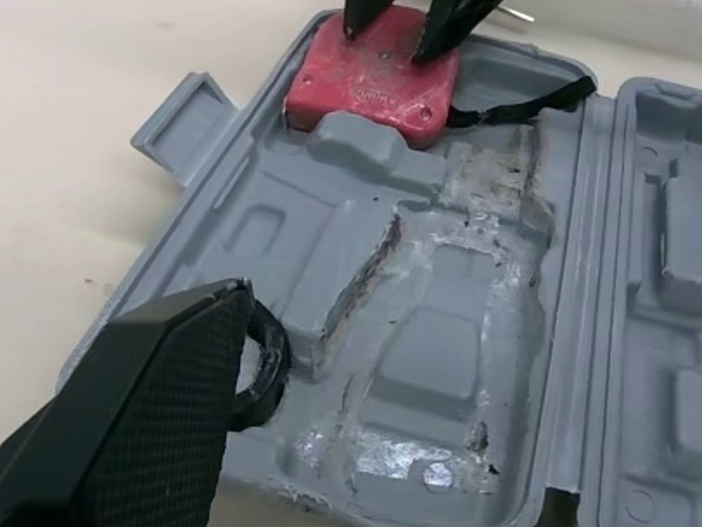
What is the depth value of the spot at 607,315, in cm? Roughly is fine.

19cm

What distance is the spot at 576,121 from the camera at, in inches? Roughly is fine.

10in

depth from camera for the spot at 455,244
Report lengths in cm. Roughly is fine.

22cm

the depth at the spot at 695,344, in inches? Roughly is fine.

8in

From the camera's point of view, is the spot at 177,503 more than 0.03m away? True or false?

true

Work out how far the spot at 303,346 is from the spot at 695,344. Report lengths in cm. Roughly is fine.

12cm

